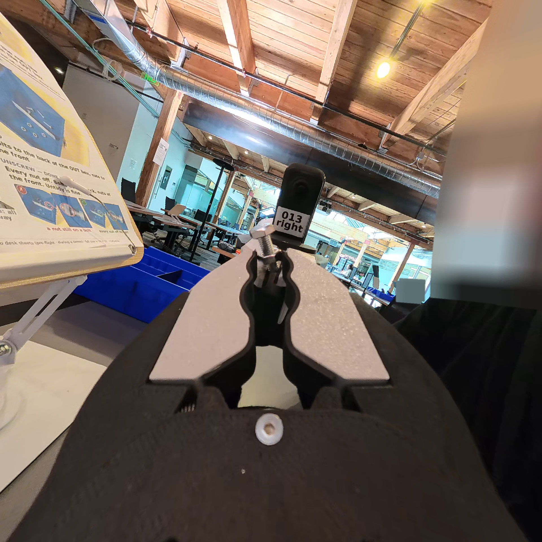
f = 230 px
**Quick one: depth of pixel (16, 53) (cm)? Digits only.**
25.0

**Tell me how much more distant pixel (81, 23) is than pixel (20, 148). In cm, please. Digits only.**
336.1

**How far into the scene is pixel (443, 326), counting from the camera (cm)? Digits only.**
35.9

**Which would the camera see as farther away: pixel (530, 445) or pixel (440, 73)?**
pixel (440, 73)

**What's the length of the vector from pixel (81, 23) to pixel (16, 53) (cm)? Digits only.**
561.0

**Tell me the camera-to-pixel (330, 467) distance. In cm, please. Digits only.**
4.4

